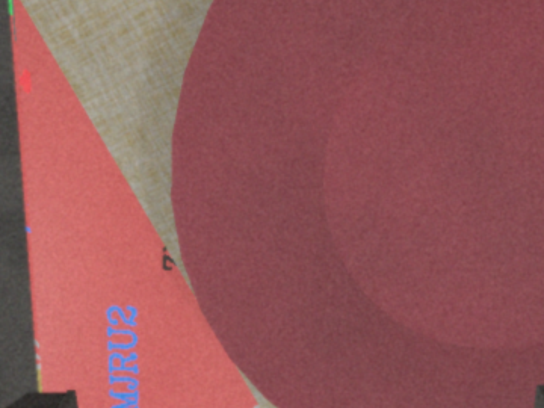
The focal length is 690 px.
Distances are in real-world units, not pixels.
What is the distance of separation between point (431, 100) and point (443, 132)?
0.01 metres

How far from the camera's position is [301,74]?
21.9 cm

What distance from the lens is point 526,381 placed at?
0.845ft

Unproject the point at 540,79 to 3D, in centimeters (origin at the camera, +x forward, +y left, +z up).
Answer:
(22.6, -8.8, 4.1)

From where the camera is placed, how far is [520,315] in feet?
0.83

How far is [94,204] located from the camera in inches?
9.65

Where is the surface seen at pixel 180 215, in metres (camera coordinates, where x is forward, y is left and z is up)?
(0.225, 0.029, -0.004)

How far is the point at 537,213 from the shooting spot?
24.1cm

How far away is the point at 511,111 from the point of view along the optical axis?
9.02 inches

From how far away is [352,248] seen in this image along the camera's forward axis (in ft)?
0.80

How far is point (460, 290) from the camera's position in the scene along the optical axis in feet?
0.82

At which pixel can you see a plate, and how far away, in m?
[490, 150], 0.233 m
